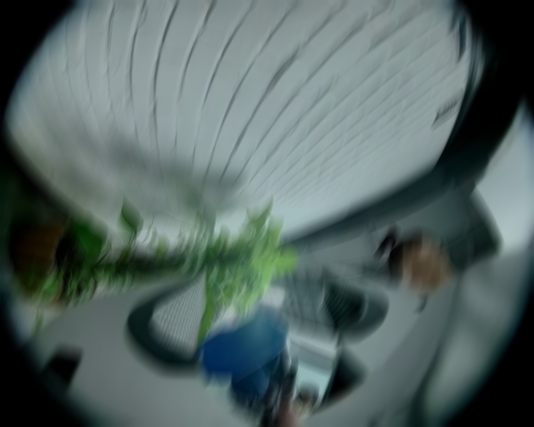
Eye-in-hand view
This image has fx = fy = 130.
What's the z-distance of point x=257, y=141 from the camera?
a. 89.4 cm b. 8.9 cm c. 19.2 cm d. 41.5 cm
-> d
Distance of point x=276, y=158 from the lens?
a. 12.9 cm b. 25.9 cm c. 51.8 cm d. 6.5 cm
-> c
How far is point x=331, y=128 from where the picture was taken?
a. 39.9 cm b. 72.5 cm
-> a
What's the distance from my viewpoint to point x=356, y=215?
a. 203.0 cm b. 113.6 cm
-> a
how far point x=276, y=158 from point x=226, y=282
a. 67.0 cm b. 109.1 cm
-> a
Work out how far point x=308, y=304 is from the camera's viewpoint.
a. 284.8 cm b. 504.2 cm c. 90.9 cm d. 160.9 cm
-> a
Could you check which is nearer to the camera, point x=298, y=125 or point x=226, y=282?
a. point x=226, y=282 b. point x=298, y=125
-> b
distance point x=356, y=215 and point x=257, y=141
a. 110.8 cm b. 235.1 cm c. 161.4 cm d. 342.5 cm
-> b
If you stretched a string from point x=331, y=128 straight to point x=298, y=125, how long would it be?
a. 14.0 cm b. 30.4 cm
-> a
